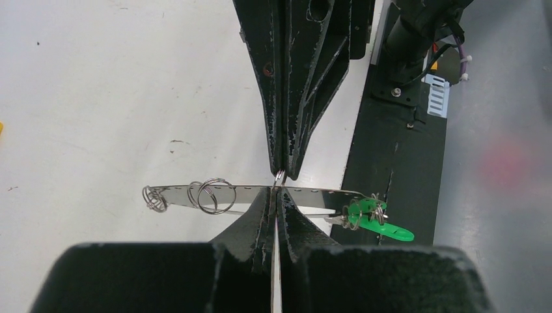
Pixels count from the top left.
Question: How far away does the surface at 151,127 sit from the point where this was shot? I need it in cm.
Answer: Roughly 39.6 centimeters

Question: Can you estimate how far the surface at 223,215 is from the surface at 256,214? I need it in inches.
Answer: Roughly 10.6 inches

